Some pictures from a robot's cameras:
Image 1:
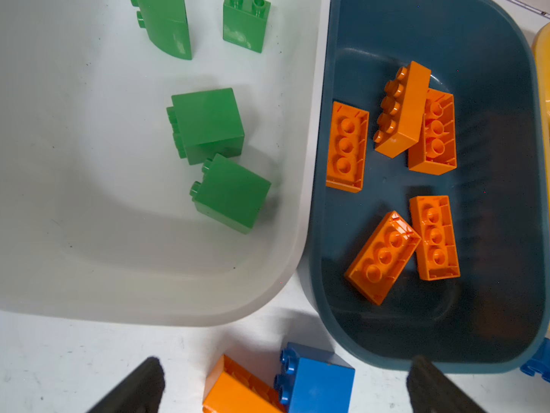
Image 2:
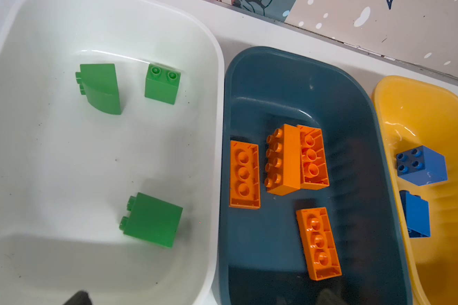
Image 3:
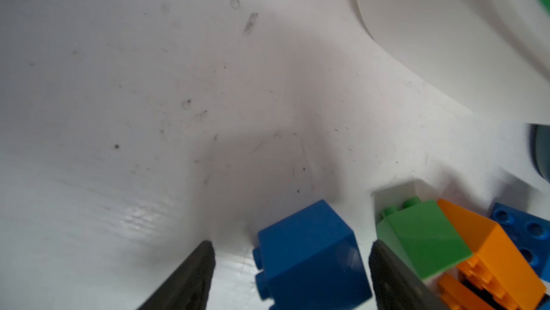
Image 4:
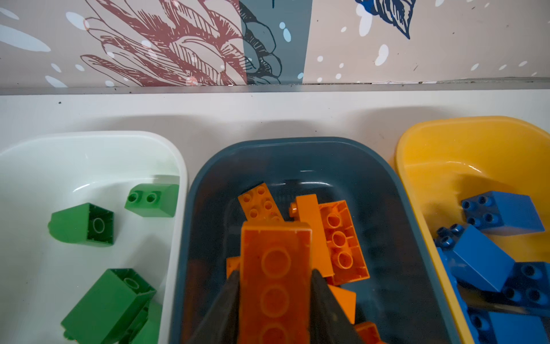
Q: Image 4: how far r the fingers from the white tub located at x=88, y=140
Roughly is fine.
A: 0.19 m.
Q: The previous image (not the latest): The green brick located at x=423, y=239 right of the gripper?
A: Yes.
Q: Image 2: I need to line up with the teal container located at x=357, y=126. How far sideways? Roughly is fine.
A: Right: 0.17 m.
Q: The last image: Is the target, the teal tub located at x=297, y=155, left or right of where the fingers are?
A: Right.
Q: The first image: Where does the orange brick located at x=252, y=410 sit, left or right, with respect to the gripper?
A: Left.
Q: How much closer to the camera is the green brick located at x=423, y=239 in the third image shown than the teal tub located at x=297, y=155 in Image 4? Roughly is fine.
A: 0.07 m.
